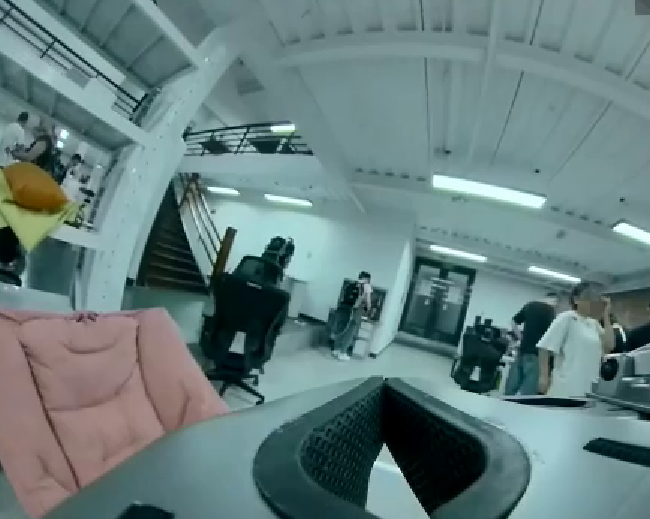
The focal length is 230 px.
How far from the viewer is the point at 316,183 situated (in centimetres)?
398.5

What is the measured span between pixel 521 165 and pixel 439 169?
99.8 cm

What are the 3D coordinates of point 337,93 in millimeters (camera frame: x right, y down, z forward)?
(56, -1612, 1951)

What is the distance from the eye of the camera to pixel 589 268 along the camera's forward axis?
269.8 centimetres

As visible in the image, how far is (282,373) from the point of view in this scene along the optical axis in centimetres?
256.9

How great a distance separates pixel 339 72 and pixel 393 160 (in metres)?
1.358

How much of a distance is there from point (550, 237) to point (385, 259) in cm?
295.3

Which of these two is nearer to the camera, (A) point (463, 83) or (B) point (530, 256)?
(A) point (463, 83)

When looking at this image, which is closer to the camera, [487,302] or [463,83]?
[463,83]

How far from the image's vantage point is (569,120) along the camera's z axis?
966mm

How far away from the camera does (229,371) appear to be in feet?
5.140

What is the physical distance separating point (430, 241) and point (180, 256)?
472.0 centimetres

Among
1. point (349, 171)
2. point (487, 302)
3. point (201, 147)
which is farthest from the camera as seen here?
point (201, 147)

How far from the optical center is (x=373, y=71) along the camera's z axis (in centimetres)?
154.3

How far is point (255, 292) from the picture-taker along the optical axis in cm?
155.1

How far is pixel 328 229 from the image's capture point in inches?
175.24

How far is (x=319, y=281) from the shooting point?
430.7 centimetres

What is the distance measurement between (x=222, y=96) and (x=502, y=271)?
6.587 metres

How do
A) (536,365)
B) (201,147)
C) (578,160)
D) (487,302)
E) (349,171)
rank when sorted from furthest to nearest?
(201,147) > (487,302) > (349,171) > (536,365) > (578,160)

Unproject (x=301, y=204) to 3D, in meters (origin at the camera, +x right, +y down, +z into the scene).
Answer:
(-0.479, -1.103, 4.558)

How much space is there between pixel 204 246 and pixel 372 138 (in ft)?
11.678

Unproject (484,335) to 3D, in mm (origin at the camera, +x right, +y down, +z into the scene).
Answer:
(1755, 871, 2051)

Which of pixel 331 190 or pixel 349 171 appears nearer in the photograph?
pixel 349 171
